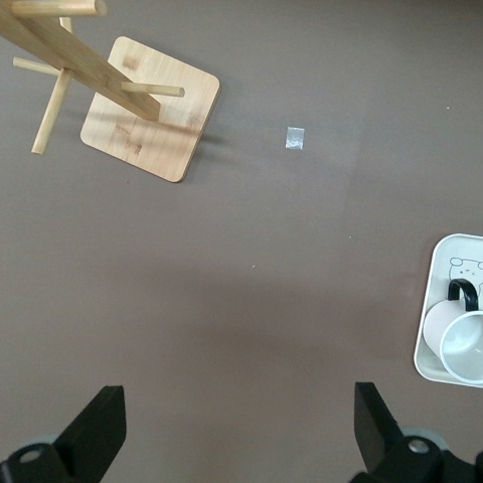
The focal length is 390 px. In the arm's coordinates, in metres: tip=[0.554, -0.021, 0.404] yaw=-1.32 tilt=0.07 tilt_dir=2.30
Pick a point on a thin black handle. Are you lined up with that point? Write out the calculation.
Thin black handle: pixel (457, 284)
Spot straight below the gripper: (277, 255)
Offset right in the image ≈ 0.242 m
Offset up in the image ≈ -0.038 m
Image right, in the arm's axes = (cos(yaw), sin(yaw)) = (cos(-1.32), sin(-1.32)) = (0.248, -0.969)
Image up, in the arm's axes = (-sin(yaw), cos(yaw)) = (0.969, 0.248)
Move = offset right * image right + offset up * image up = 0.242 * (0.248, -0.969) + (-0.038) * (0.969, 0.248) = (0.023, -0.244) m
Goal = tip + move = (0.554, -0.021) + (0.023, -0.244) = (0.577, -0.265) m
Length of the move = sqrt(0.023^2 + (-0.244)^2) = 0.245 m
Lined up (within 0.02 m)? 0.245 >= 0.02, so no
